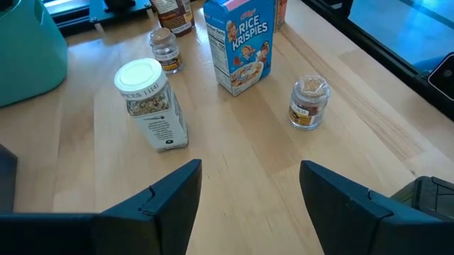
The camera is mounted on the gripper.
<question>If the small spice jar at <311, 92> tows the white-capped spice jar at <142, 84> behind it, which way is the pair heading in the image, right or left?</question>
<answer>right</answer>
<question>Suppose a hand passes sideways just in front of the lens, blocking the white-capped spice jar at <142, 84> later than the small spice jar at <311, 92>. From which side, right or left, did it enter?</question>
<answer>right</answer>
